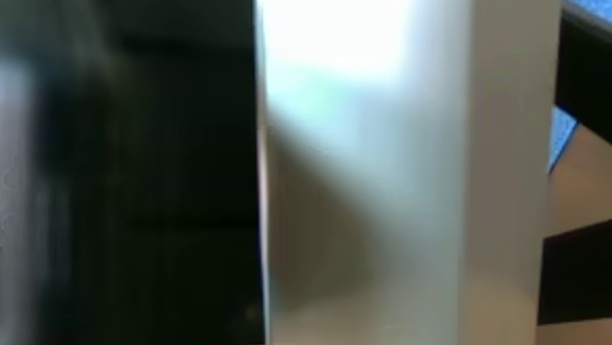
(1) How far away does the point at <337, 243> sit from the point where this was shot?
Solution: 58 mm
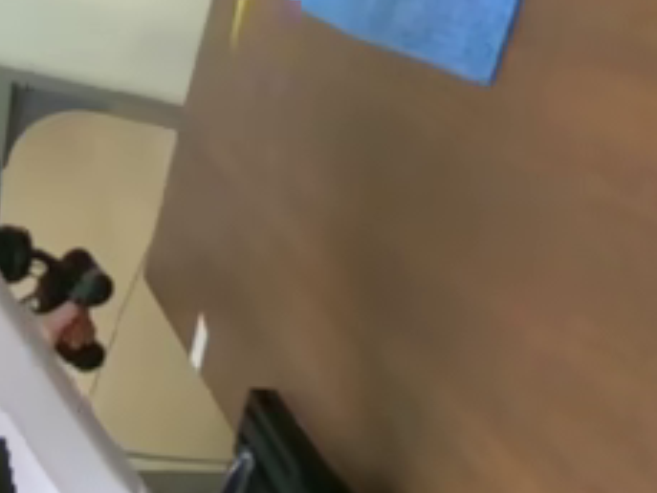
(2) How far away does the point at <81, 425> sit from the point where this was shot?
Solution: 399 mm
